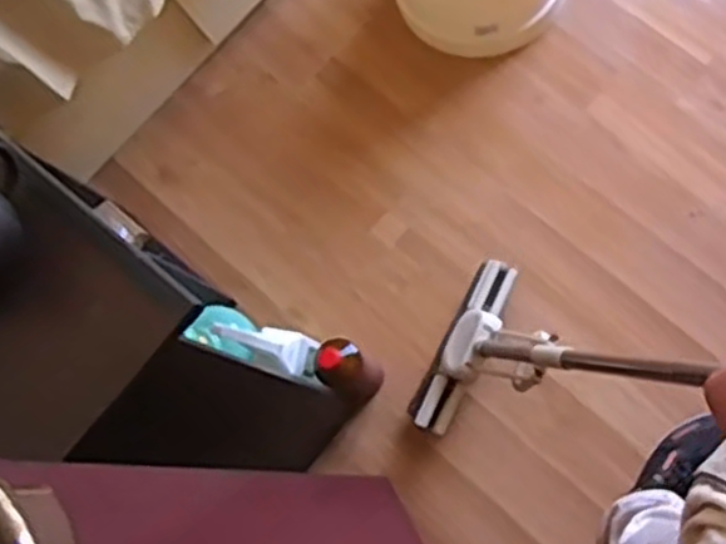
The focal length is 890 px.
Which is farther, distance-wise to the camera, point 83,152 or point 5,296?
point 83,152

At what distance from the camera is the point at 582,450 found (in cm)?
119.2

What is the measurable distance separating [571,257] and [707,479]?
830 millimetres

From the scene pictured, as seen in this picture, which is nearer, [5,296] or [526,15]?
[5,296]

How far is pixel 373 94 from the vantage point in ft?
4.613

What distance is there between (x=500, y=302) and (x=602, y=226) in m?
0.205

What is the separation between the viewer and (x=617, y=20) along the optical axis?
1.351m

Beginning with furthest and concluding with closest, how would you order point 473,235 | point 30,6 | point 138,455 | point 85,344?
point 473,235, point 30,6, point 138,455, point 85,344

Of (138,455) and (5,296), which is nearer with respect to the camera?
(5,296)

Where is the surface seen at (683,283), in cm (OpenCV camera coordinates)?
(46.1, 1.8, 122.0)

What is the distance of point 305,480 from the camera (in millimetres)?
952

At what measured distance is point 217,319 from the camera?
3.893 ft

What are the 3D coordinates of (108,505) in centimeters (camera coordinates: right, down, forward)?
(-14.3, 13.5, 55.7)

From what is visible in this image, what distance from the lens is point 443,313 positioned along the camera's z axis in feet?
4.283

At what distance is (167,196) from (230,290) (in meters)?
0.184

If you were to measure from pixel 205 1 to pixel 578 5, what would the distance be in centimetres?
58.3

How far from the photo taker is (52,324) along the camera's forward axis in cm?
73.1

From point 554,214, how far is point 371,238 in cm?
27.5

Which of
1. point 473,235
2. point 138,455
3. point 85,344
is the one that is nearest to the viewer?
point 85,344

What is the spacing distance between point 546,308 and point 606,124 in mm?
298

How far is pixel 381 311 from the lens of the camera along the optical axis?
51.95 inches

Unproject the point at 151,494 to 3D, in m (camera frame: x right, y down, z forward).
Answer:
(-0.132, 0.144, 0.617)

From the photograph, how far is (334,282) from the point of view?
1341 mm
